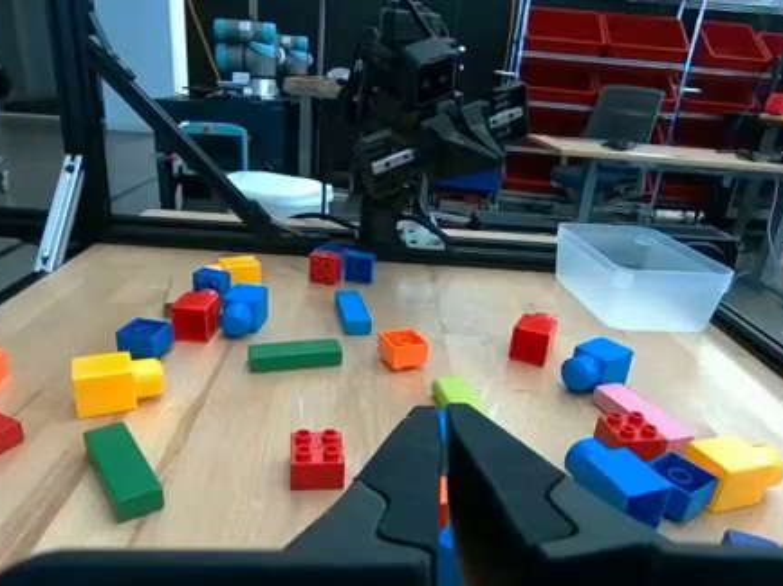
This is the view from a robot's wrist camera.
**Excluding the object nearer the left edge of the view, which one remains, the yellow block at (747, 466) or the long green block at (127, 475)? Format: JSON**
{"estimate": "the yellow block"}

**If the yellow block at (747, 466) and the long green block at (127, 475) traded places in a tray, with the long green block at (127, 475) moving to where the yellow block at (747, 466) is, which way in the image would the long green block at (127, 475) move, left or right? Format: JSON**
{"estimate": "right"}

